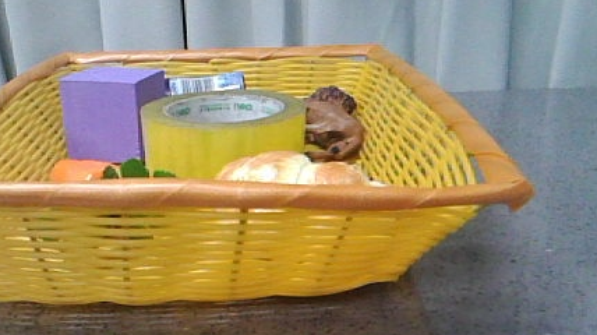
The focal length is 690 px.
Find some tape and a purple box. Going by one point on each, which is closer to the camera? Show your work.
Tape: at (222, 133), depth ≈ 41.4 cm
Purple box: at (110, 106), depth ≈ 49.4 cm
Comparison: 41.4 < 49.4
Closer: tape
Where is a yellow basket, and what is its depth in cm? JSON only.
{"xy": [165, 222], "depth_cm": 26.4}
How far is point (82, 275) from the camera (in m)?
0.287
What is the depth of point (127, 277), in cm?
28.7
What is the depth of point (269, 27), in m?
0.713
